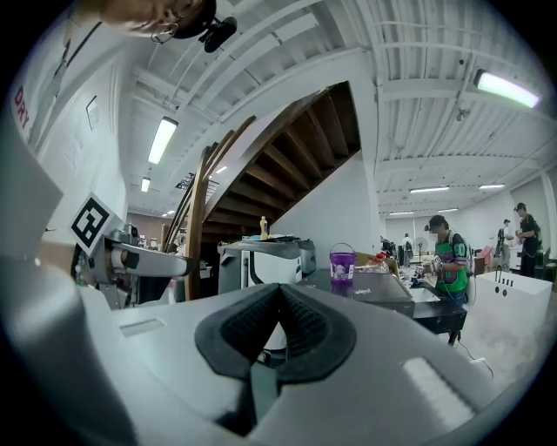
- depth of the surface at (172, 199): 3.98 metres
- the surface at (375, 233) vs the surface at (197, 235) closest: The surface at (197, 235)
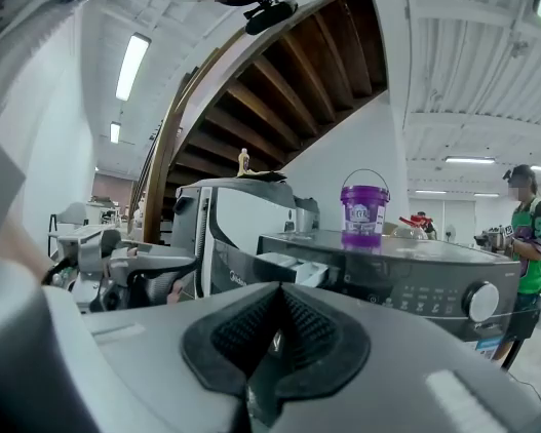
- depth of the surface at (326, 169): 1.70 metres
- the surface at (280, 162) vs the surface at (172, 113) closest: The surface at (172, 113)
